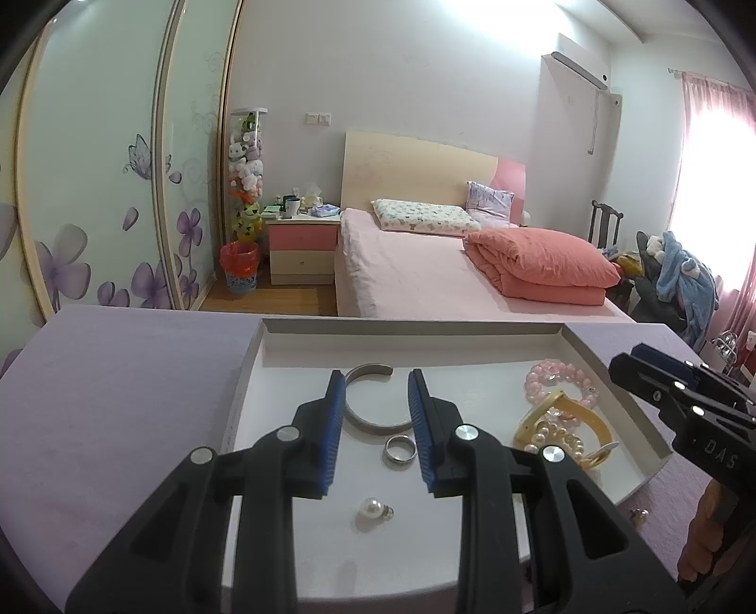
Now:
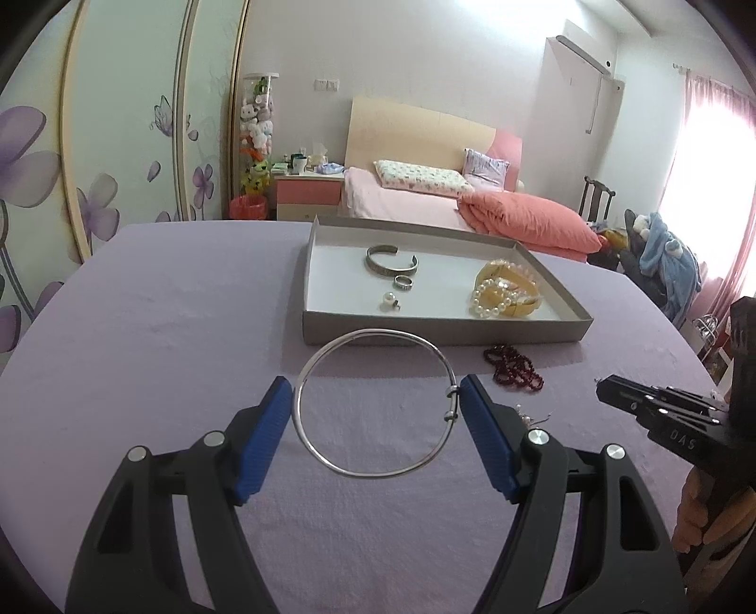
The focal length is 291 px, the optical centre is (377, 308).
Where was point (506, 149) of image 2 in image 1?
[509, 178]
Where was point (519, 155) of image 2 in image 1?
[522, 183]
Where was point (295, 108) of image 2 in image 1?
[285, 146]
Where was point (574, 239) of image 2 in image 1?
[593, 275]
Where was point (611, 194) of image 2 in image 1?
[619, 216]
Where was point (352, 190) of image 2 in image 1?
[348, 234]
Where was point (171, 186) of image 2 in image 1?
[152, 234]
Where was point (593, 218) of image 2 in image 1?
[603, 244]
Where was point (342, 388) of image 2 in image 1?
out of view
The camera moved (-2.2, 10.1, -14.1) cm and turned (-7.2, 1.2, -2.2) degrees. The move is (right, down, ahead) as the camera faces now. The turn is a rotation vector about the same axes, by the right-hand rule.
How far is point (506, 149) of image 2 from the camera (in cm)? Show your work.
Same point in image 1: (509, 178)
Lens distortion: too large to triangulate
Depth by eye ~ 203.7 cm
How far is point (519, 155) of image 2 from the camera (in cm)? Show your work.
Same point in image 1: (522, 183)
Lens distortion: too large to triangulate
Depth by eye ~ 207.8 cm
